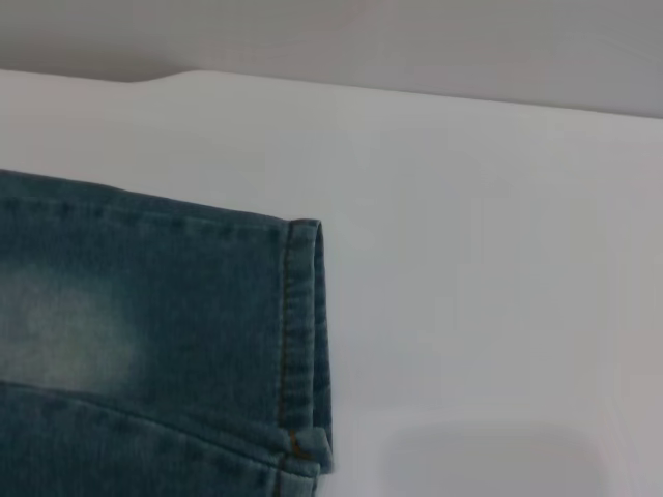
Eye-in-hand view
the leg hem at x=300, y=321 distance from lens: 33.0cm
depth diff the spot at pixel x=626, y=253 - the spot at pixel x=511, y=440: 8.8cm
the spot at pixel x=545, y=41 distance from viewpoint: 43.9cm
